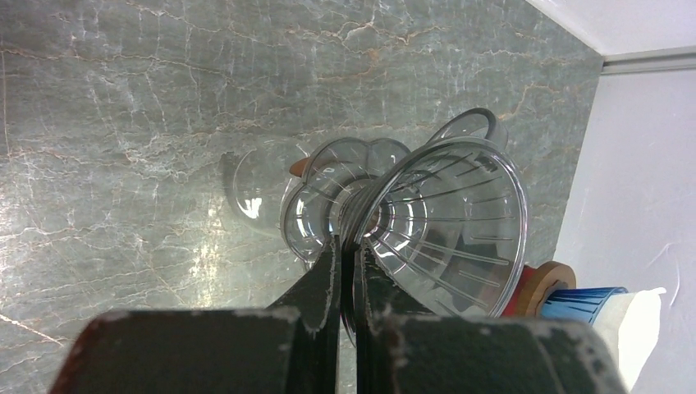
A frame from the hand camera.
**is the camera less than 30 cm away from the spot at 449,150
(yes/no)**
Yes.

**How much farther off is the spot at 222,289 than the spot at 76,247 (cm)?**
6.6 cm.

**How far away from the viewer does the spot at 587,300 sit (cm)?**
31.8 cm.

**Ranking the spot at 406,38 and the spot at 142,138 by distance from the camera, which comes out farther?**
The spot at 406,38.

